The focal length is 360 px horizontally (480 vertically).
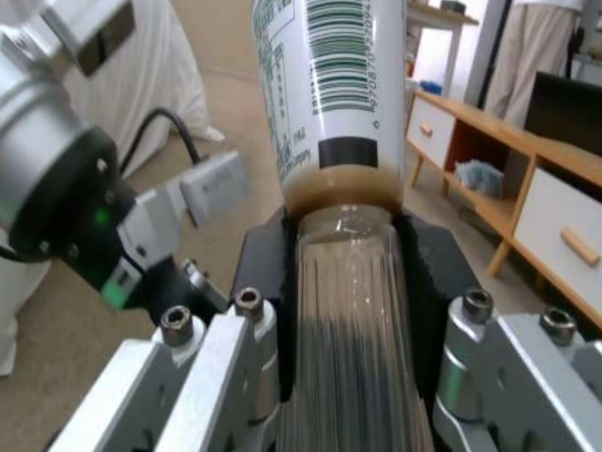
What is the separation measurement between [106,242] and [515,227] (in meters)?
1.30

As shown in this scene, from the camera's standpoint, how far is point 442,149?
1670mm

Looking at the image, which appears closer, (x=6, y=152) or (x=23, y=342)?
(x=6, y=152)

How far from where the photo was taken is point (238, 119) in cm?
228.2

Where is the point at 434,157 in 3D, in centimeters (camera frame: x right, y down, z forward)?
(64.2, -24.5, 172.6)

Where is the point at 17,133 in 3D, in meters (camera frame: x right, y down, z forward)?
(-0.137, -0.034, 0.177)

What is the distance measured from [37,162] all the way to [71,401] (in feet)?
1.82

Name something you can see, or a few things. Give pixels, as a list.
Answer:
- bottle (340, 108)

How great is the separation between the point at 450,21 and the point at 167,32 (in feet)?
5.85

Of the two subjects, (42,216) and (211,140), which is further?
(211,140)

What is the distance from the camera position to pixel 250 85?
10.777 feet

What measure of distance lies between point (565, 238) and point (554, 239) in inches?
2.07

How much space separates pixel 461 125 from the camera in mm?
1601

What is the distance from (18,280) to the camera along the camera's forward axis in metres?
0.62

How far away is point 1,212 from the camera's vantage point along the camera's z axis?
7.19 inches

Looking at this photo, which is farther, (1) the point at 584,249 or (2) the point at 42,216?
(1) the point at 584,249

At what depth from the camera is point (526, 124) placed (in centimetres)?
158.1

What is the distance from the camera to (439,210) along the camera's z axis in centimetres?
176.6
